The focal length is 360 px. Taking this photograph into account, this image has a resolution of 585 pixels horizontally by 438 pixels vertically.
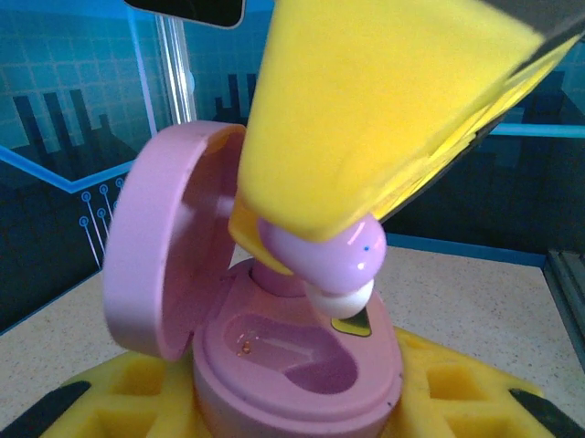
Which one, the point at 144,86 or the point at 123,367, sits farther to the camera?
the point at 144,86

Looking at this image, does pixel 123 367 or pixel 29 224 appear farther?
pixel 29 224

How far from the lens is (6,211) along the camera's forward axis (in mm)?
497

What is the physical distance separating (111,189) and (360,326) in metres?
0.683

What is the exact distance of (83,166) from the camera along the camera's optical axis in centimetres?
59.6

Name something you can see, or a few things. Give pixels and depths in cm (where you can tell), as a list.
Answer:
- case [302,370]: 6.2 cm
- lilac earbud [324,260]: 5.0 cm
- lid [164,246]

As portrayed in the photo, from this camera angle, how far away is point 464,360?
6.8cm

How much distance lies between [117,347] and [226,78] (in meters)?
0.531

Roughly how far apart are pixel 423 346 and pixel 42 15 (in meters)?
0.663

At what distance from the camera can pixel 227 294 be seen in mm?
75

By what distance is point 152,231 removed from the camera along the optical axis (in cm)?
4.5

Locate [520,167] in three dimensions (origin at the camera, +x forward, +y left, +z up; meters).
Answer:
(0.580, -0.376, 0.084)

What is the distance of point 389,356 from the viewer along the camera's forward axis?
0.064 metres

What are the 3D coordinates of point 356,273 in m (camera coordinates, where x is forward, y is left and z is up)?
(0.051, -0.009, -0.008)

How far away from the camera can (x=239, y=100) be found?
28.71 inches

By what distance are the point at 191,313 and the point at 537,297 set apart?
577 millimetres

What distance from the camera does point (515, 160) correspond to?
57.9 centimetres

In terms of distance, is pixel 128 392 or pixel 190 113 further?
pixel 190 113
